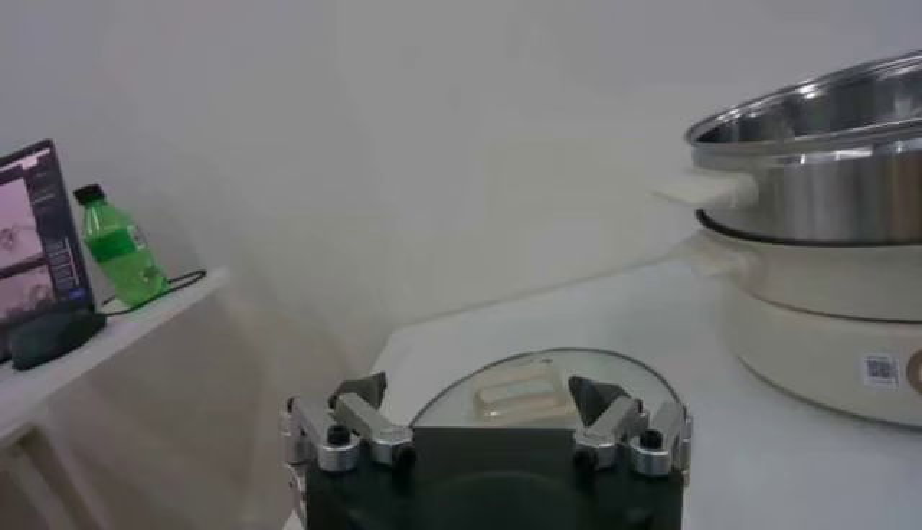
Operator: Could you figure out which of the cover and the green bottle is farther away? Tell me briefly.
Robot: The more distant is the green bottle.
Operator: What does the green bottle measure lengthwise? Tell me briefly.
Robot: It comes to about 16.7 cm.
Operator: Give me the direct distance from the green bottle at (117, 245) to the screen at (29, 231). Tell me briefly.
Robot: It's about 20.9 cm.
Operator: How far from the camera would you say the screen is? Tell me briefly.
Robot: Roughly 69.9 cm.
